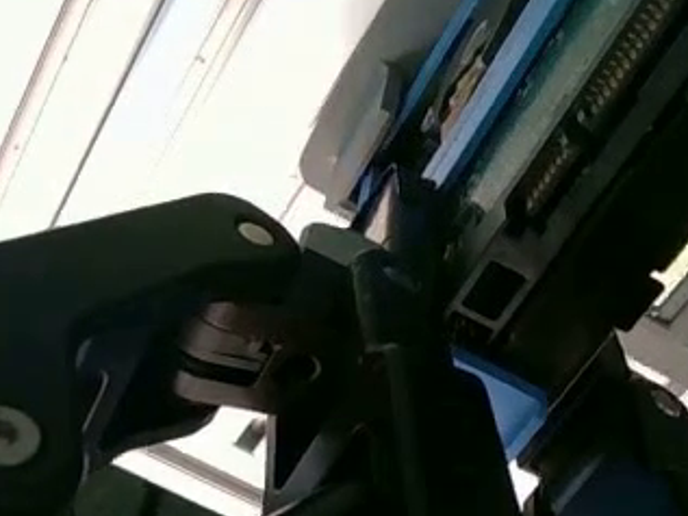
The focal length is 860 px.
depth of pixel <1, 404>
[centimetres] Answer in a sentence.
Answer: The camera is 7.6 centimetres from pixel <1, 404>.
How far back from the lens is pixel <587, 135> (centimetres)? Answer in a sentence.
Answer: Its depth is about 12.0 centimetres.
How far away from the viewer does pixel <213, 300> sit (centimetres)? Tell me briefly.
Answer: Around 10.2 centimetres.
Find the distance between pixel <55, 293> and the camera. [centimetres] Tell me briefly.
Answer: 9.0 centimetres from the camera.
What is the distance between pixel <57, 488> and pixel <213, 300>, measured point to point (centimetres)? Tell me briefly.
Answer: Approximately 3.5 centimetres.
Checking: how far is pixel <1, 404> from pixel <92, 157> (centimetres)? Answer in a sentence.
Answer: They're about 22.5 centimetres apart.
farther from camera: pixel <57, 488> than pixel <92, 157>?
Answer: No
